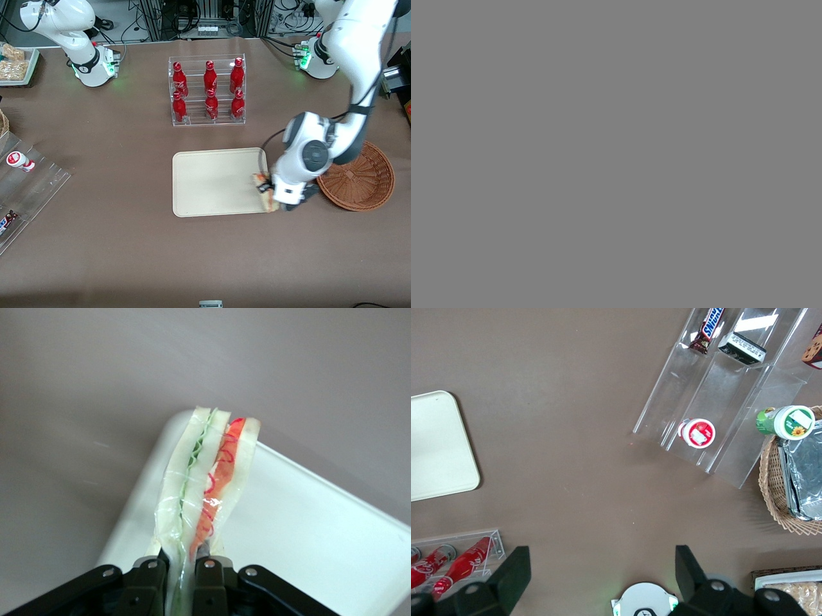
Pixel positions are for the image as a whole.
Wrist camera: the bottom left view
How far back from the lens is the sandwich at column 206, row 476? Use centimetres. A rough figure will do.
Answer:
15
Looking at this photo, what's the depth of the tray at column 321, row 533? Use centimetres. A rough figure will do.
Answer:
31
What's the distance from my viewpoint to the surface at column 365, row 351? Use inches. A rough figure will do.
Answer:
10
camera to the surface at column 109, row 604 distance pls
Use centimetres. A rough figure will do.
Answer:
11
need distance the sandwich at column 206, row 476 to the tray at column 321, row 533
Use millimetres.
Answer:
230
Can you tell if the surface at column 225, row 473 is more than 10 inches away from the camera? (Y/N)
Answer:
N.
